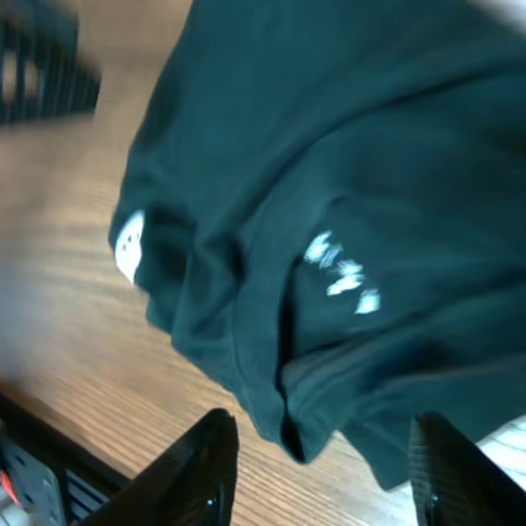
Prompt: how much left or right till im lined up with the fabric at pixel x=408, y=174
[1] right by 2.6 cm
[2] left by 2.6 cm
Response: 1

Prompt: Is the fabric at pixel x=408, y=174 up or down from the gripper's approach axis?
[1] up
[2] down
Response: 1

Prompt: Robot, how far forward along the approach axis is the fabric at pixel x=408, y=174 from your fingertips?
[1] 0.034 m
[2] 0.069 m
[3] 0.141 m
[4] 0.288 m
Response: 2

